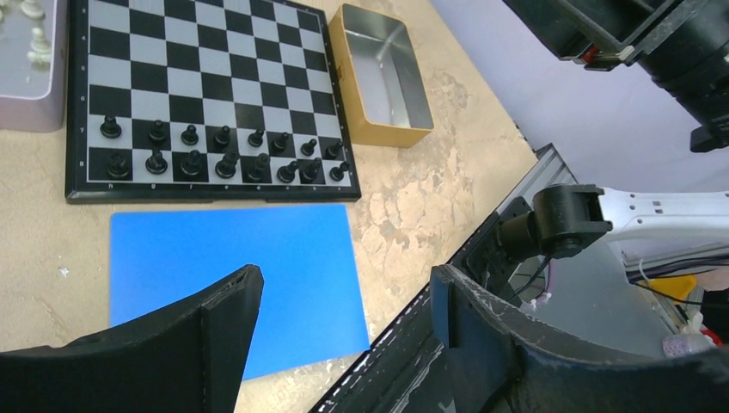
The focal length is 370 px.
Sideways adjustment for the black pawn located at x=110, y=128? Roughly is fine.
Roughly 220 mm to the left.
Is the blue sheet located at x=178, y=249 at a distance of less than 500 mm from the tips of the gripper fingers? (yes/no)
Yes
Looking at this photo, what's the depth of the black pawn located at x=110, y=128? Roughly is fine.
Somewhere near 321 mm.
